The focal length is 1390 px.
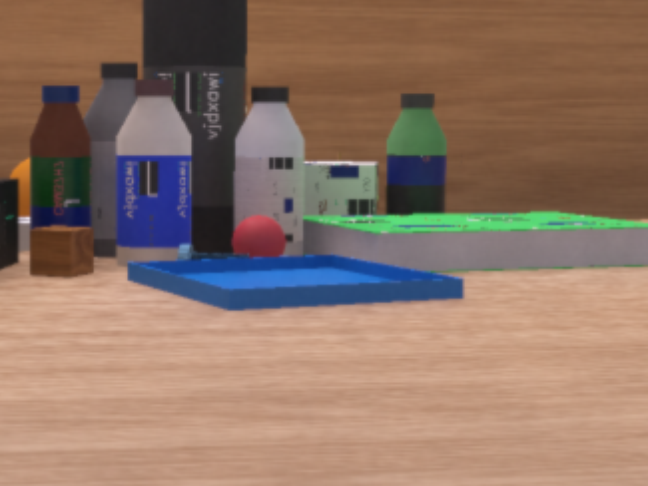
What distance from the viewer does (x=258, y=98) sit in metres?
1.10

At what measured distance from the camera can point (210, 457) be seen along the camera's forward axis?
0.46 m

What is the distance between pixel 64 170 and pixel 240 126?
0.17m

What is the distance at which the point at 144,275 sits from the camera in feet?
3.04

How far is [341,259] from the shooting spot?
1014 millimetres

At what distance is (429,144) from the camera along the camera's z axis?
125.3 centimetres

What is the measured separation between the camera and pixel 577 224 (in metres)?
1.12

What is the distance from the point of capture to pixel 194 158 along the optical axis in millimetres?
1135

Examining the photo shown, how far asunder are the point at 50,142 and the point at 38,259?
0.418ft

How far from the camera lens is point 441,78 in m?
1.74

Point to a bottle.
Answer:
(202, 52)

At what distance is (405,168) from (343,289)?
42.5 cm

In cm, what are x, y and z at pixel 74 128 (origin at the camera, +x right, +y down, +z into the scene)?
(-19.3, -8.9, 106.8)

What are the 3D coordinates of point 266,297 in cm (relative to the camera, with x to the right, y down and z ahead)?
(-3.4, 3.2, 82.0)

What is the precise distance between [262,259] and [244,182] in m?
0.12
